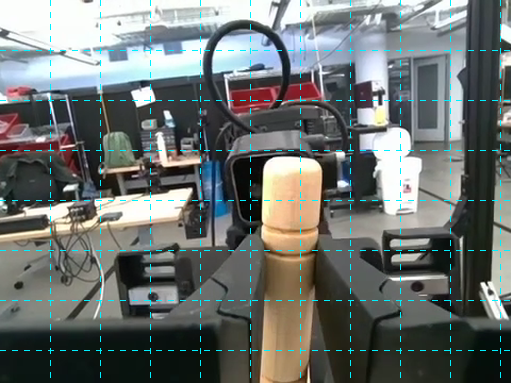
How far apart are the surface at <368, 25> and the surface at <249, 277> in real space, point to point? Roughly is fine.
Straight line: 19 ft.

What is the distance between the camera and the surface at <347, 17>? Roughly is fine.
Maybe 16 ft.

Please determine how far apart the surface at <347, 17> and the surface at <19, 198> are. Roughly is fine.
About 15 ft, straight-line.

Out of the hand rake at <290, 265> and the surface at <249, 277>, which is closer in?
Should be the surface at <249, 277>.

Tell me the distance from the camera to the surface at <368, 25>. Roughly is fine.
The camera is 16 ft from the surface at <368, 25>.

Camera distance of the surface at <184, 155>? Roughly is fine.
Roughly 14 ft from the viewpoint.

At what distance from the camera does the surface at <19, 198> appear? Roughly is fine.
10 ft.

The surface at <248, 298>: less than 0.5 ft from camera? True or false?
True

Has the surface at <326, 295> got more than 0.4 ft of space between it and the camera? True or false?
False

